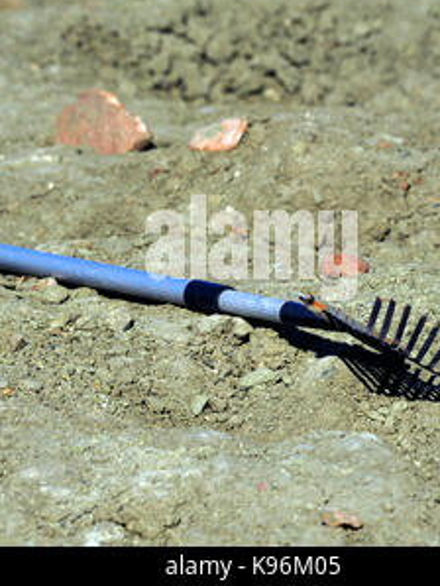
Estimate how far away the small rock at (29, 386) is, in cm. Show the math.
Endpoints: (19, 382), (43, 388)
Real span ~ 9.1 cm
Span in the image = sqrt((43 - 19)**2 + (388 - 382)**2) = 25 px
Focal length ~ 870 px
Distance = focal length * real span / span in the image = 870 * 9.1 / 25 = 316.7 cm
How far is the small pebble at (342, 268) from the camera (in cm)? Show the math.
Endpoints: (320, 270), (369, 264)
Real span ~ 22.2 cm
Span in the image = sqrt((369 - 320)**2 + (270 - 264)**2) = 49 px
Distance = focal length * real span / span in the image = 870 * 22.2 / 49 = 394.2 cm
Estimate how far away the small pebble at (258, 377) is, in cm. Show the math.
Endpoints: (237, 386), (277, 373)
Real span ~ 16.0 cm
Span in the image = sqrt((277 - 237)**2 + (386 - 373)**2) = 42 px
Distance = focal length * real span / span in the image = 870 * 16.0 / 42 = 331.4 cm
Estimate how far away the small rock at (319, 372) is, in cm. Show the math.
Endpoints: (301, 376), (337, 362)
Real span ~ 14.3 cm
Span in the image = sqrt((337 - 301)**2 + (376 - 362)**2) = 39 px
Distance = focal length * real span / span in the image = 870 * 14.3 / 39 = 319.0 cm
